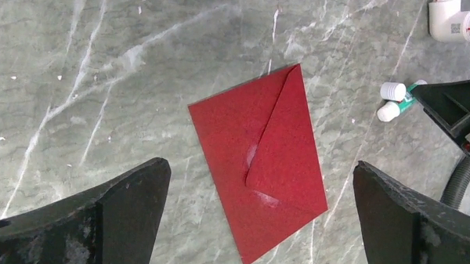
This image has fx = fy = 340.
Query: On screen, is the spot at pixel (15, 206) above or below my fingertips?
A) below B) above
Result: A
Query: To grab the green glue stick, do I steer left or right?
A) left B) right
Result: B
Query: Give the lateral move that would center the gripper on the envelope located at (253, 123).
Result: 0.013 m to the left
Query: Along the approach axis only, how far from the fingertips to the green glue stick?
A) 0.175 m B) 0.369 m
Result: A
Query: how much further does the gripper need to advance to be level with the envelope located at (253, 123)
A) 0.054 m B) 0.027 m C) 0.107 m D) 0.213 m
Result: C
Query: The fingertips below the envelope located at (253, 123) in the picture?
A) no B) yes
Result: B
